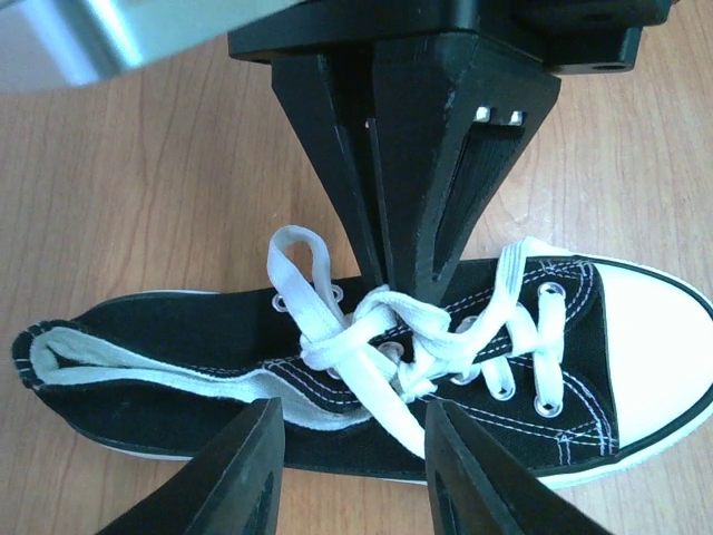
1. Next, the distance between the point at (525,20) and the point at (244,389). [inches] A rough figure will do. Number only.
5
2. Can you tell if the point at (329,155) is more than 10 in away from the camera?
No
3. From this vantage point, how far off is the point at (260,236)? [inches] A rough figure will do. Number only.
8
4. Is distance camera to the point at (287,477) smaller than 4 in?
No
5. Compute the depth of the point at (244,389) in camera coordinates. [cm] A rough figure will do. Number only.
15
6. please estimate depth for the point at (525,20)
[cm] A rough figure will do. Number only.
9
